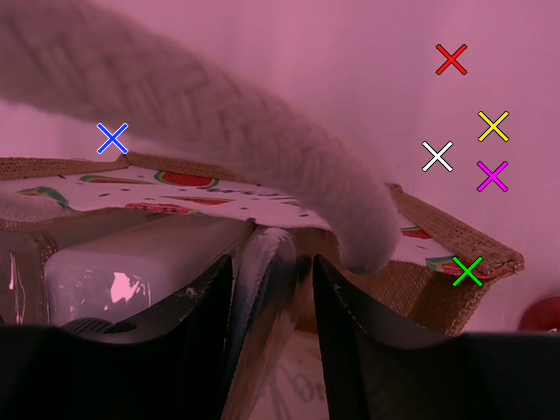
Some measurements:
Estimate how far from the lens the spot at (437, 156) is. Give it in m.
0.255m.
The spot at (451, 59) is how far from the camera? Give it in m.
0.246m.
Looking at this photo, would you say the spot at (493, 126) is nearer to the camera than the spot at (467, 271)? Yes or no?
No.
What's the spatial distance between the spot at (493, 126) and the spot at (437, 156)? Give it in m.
0.044m.
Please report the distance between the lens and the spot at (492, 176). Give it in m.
0.253m.
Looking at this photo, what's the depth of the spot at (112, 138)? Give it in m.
0.272m.
